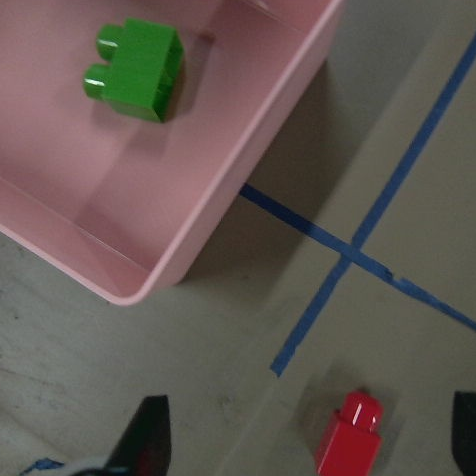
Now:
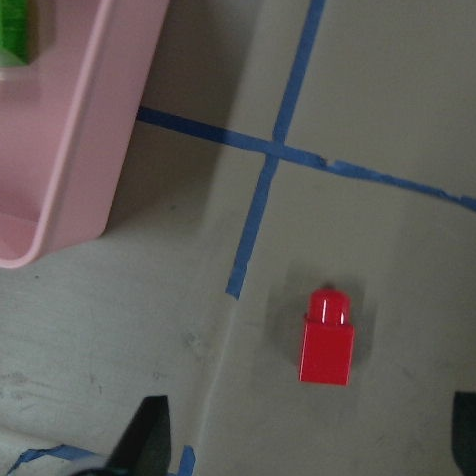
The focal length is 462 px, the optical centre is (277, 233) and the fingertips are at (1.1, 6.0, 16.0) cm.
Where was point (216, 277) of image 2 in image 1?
[265, 351]
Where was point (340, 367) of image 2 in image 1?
[358, 473]
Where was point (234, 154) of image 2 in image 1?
[313, 246]
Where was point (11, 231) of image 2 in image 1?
[115, 265]
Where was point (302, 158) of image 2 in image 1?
[372, 267]
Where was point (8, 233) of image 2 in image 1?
[111, 266]
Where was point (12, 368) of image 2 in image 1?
[58, 378]
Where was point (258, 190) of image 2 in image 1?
[325, 284]
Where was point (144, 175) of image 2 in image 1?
[229, 242]
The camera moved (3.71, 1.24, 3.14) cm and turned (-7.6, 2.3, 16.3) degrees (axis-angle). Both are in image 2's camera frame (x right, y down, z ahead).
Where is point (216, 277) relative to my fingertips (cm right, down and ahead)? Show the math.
In image 1: (265, 351)
Lens distortion: small
With the camera's turn undone = (265, 351) rotated by (7.6, -2.3, -16.3) degrees = (271, 290)
Parallax in x = 271 − 216 = 55 px
Pixels from centre = 271 − 277 = -6 px
Depth = (focal length × move right − pixels from centre × move ahead) / parallax = (462 × 3.71 − (-6) × 3.14) / 55 = (1714.02 − (-18.84)) / 55 = 1732.86 / 55 = 31.5 cm
Right of the camera = (x − centre x) × depth / focal length = (216 − 277) × 31.5 / 462 = -4.2 cm
Down from the camera = (y − centre y) × depth / focal length = (277 − 233) × 31.5 / 462 = 3.0 cm
From the fingertips = (right, down, depth) − fingertips = (-4.2, 3.0, 31.5) − (1.1, 6.0, 16.0) = (-5.3, -3.0, 15.5) cm
Is that point where the fingertips would close? no
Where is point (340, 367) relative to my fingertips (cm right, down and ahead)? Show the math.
In image 1: (358, 473)
Lens distortion: small
With the camera's turn undone = (358, 473) rotated by (7.6, -2.3, -16.3) degrees = (387, 372)
Parallax in x = 387 − 340 = 47 px
Pixels from centre = 387 − 277 = 110 px
Depth = (focal length × move right − pixels from centre × move ahead) / parallax = (462 × 3.71 − 110 × 3.14) / 47 = (1714.02 − 345.4) / 47 = 1368.62 / 47 = 29.1 cm
Right of the camera = (x − centre x) × depth / focal length = (340 − 277) × 29.1 / 462 = 4.0 cm
Down from the camera = (y − centre y) × depth / focal length = (367 − 233) × 29.1 / 462 = 8.4 cm
From the fingertips = (right, down, depth) − fingertips = (4.0, 8.4, 29.1) − (1.1, 6.0, 16.0) = (2.9, 2.4, 13.1) cm
Is that point where the fingertips would close? no
